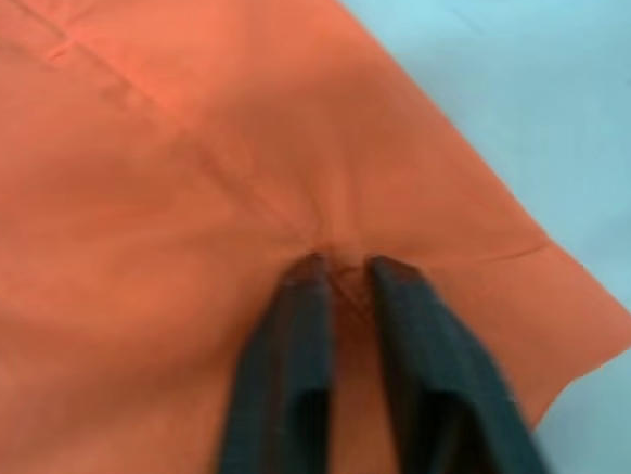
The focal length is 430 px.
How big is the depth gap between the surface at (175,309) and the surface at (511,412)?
2.6 cm

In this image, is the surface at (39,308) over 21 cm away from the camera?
No

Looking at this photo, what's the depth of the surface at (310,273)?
8.6 cm

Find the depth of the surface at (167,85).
10.0 cm

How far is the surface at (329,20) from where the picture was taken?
10.9 cm

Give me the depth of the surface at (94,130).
9.6 cm

